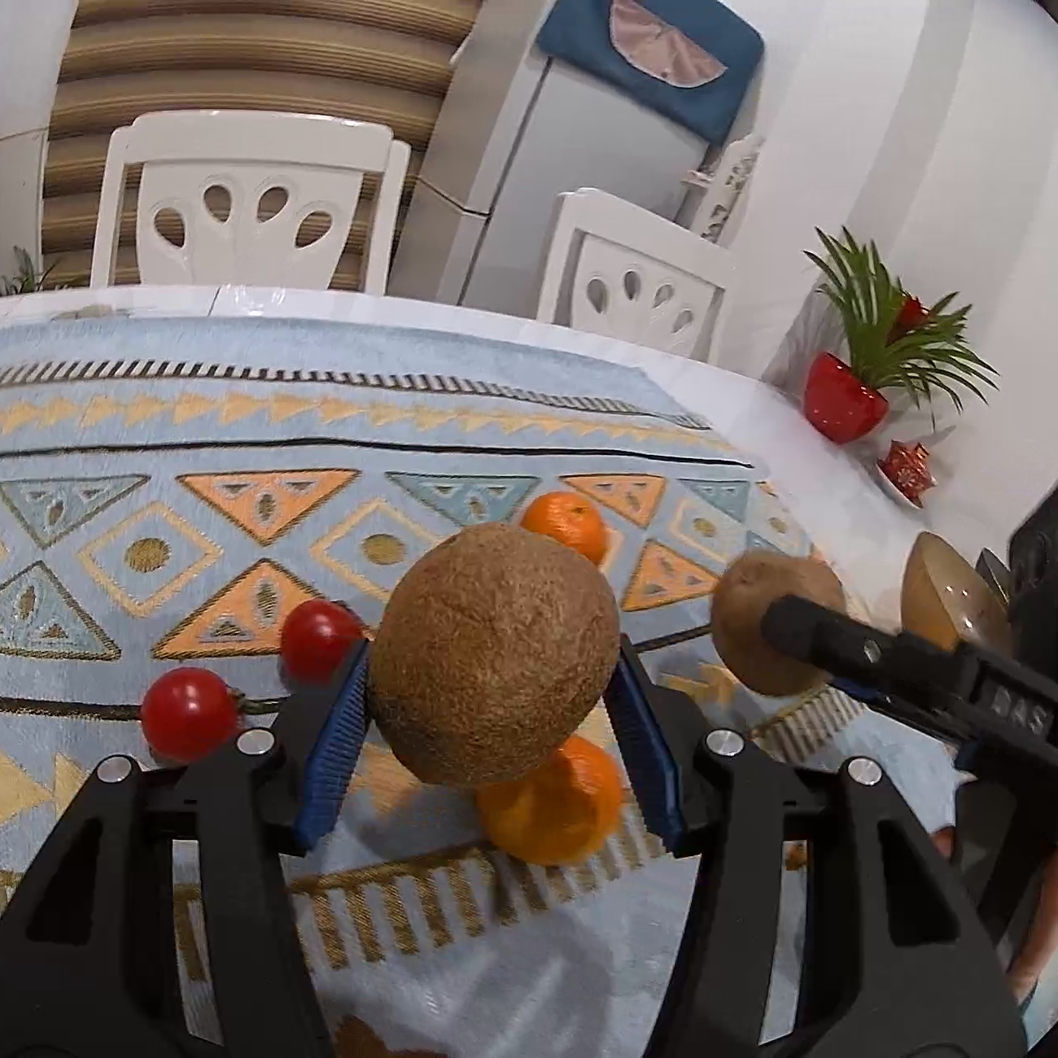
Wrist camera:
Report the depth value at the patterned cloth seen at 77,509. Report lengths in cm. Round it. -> About 16 centimeters from the camera.
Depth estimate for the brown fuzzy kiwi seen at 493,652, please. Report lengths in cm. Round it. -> Close to 9 centimeters.
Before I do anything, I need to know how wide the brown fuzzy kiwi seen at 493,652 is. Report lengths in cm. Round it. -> Maybe 5 centimeters.
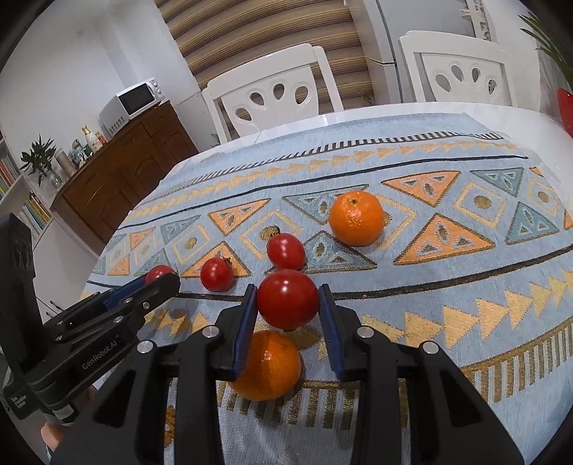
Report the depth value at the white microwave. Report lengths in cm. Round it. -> About 101 centimeters from the camera.
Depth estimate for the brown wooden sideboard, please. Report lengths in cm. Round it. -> Close to 98 centimeters.
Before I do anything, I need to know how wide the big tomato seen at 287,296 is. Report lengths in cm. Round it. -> Maybe 3 centimeters.
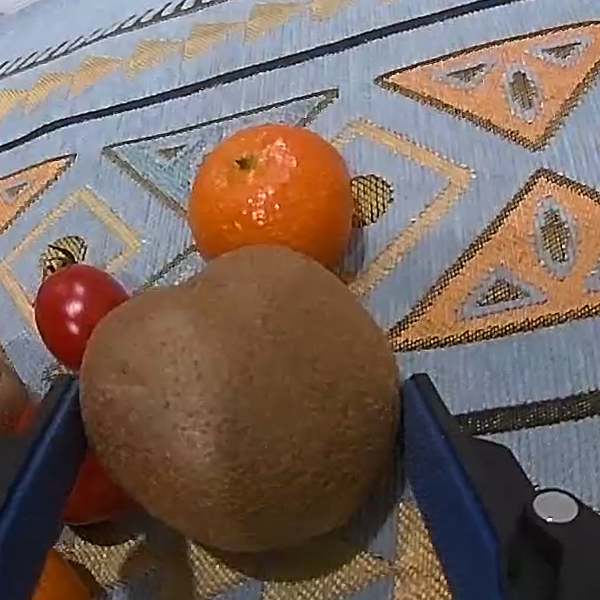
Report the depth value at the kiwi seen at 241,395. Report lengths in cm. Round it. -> About 9 centimeters from the camera.
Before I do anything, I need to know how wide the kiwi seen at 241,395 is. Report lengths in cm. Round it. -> Maybe 6 centimeters.
